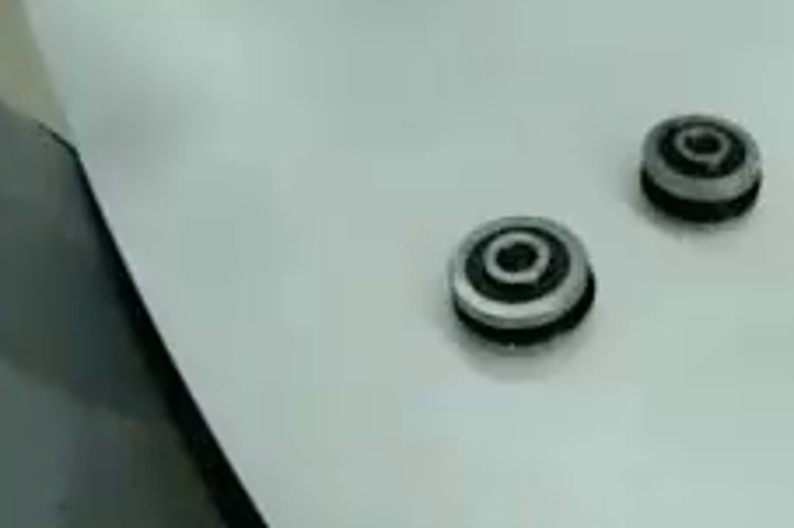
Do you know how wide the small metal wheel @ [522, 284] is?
1.5 in

